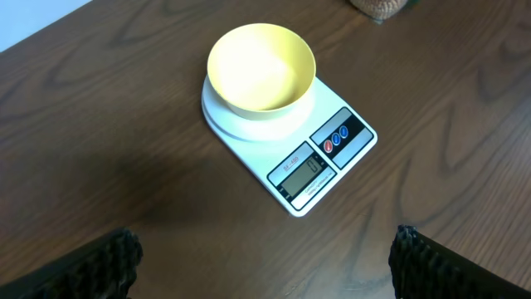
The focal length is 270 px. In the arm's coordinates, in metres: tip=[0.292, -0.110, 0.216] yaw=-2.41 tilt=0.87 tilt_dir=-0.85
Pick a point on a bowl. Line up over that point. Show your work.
Bowl: pixel (260, 69)
Spot straight below the gripper: (265, 261)
Offset right in the image ≈ -0.008 m
Offset up in the image ≈ 0.220 m
Image right, in the arm's axes = (cos(yaw), sin(yaw)) = (cos(-2.41), sin(-2.41)) = (-0.744, -0.668)
Image up, in the arm's axes = (-sin(yaw), cos(yaw)) = (0.668, -0.744)
Move = offset right * image right + offset up * image up = -0.008 * (-0.744, -0.668) + 0.220 * (0.668, -0.744) = (0.153, -0.158) m
Goal = tip + move = (0.292, -0.110) + (0.153, -0.158) = (0.445, -0.268) m
Distance to move = sqrt(0.153^2 + (-0.158)^2) = 0.220 m
Lined up to begin with (within 0.02 m)? 0.220 >= 0.02, so no
